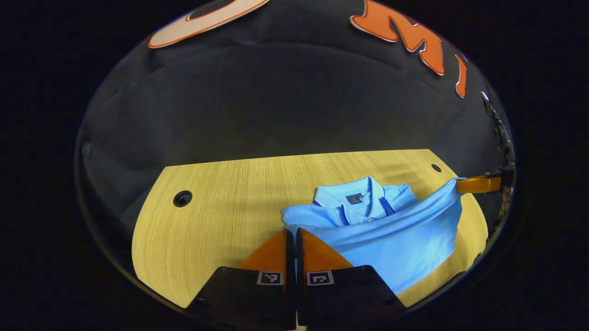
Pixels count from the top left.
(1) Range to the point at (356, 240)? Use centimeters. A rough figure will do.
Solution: Roughly 19 centimeters.
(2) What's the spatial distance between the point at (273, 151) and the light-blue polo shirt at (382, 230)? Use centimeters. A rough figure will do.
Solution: Roughly 32 centimeters.
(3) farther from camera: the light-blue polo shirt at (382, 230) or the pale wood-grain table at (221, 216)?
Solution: The pale wood-grain table.
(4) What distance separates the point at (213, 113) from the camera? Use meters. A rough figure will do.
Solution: Roughly 0.25 meters.
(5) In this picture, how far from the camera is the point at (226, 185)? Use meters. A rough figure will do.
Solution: Roughly 0.31 meters.
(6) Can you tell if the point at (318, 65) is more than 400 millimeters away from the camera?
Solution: No.
